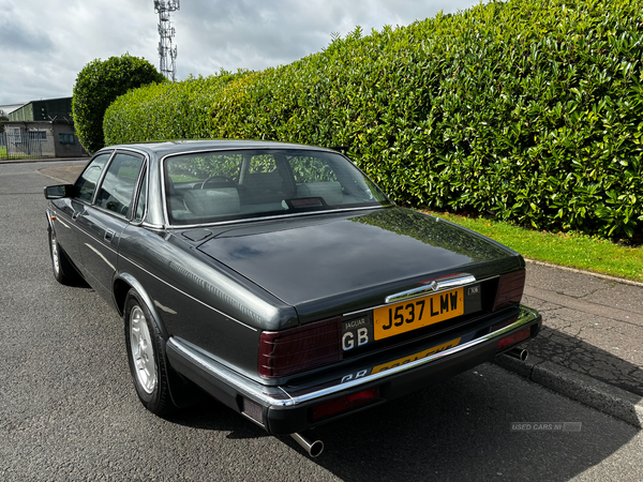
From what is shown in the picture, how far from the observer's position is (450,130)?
23.5ft

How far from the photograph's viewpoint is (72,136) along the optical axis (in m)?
42.2

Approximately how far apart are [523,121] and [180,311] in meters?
5.52

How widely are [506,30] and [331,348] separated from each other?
6.11m

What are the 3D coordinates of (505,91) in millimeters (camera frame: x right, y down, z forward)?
(2455, -1997, 6512)

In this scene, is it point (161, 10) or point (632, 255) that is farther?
point (161, 10)

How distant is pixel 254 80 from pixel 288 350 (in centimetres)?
1094

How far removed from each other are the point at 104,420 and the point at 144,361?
0.38 m

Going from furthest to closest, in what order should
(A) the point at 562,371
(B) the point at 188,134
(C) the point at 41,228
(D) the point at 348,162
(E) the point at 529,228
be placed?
(B) the point at 188,134, (C) the point at 41,228, (E) the point at 529,228, (D) the point at 348,162, (A) the point at 562,371

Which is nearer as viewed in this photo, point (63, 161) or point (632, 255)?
point (632, 255)

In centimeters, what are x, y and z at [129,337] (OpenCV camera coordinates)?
(-120, 61, 304)

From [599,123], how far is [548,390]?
391 centimetres

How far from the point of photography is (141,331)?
2.95m

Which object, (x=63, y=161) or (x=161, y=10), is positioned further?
(x=161, y=10)

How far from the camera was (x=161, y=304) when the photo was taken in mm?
2557

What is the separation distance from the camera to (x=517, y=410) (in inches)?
114

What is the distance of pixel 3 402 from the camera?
2973 millimetres

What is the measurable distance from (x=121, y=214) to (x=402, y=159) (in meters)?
5.61

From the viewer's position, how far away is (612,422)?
2.80m

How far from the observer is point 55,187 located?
472cm

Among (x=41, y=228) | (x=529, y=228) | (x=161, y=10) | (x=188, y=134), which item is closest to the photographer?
(x=529, y=228)

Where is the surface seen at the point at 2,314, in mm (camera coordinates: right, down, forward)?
(-2892, 666, 4422)

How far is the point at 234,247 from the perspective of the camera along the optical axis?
244 centimetres
